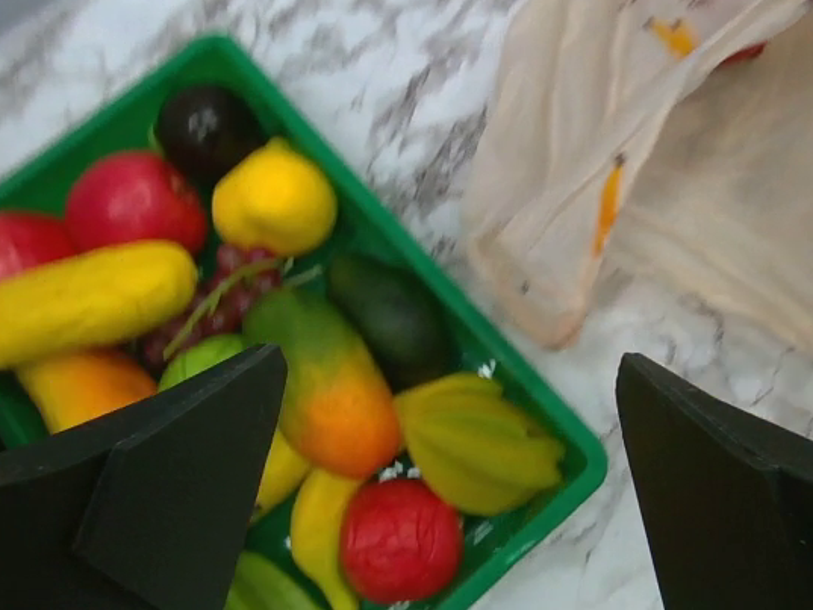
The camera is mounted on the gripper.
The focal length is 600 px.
Tell me the distance from the viewpoint to the plastic bag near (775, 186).
0.407 m
Tell me the distance from the viewpoint to the red apple near (129, 199).
0.344 m
Tell me the distance from the viewpoint to the green tray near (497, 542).
0.320 m
In this picture, the red apple near (129, 199) is left of the gripper or right?
Left
How far is the green tray displaced sideways from the gripper fingers?
Right 0.022 m
